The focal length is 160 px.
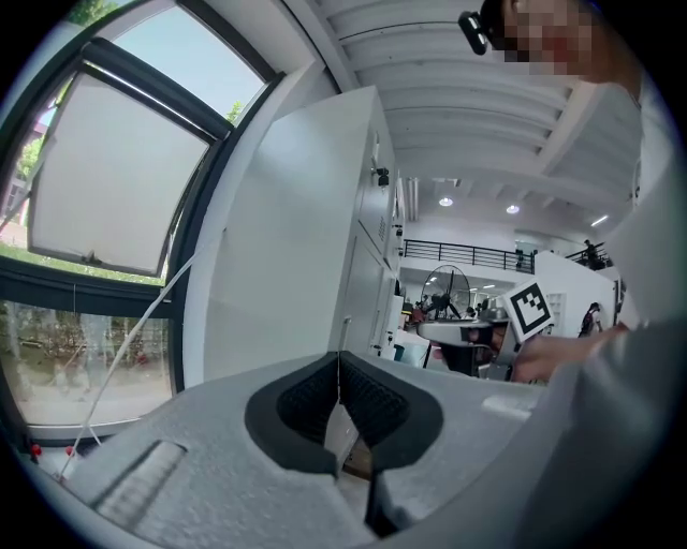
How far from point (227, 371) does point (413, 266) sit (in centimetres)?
668.1

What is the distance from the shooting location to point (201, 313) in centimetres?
43.3

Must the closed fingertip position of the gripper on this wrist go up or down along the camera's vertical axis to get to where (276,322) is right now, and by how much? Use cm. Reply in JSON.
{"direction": "down", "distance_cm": 4.2}

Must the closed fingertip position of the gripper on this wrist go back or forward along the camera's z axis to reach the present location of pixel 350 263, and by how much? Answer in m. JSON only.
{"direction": "forward", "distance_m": 0.168}

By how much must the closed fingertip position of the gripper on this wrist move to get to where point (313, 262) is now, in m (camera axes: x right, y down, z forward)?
(-0.054, -0.071, 0.165)

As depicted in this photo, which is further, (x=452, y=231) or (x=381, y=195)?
(x=452, y=231)

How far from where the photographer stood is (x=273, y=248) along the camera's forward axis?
0.32 m

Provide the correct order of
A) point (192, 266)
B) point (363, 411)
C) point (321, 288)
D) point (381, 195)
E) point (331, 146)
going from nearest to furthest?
point (363, 411) < point (321, 288) < point (331, 146) < point (381, 195) < point (192, 266)

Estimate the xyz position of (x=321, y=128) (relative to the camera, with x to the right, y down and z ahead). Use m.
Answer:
(-0.051, -0.381, 0.342)

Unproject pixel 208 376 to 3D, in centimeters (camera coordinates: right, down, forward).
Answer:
(-42.2, 33.6, 37.7)

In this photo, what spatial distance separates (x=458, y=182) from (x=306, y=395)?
602.9cm

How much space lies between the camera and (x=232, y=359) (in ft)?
1.09

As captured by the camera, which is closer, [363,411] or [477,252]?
[363,411]

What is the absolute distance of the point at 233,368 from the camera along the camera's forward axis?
12.92 inches

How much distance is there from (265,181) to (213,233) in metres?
0.28

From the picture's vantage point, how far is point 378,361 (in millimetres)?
91

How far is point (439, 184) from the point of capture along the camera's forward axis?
4.41 meters

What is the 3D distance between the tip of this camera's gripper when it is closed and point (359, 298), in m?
0.24

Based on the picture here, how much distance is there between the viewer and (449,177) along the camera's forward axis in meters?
1.43

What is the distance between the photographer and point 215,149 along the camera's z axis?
1.735ft

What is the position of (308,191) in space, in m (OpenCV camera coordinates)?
(-0.067, -0.167, 0.311)

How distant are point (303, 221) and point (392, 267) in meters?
0.54

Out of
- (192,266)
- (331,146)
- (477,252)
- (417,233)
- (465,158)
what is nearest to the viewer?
(331,146)

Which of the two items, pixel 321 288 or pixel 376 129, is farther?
pixel 376 129

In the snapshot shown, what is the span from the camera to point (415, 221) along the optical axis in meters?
6.15

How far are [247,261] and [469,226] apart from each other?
696.1 cm

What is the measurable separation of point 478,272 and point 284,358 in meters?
6.80
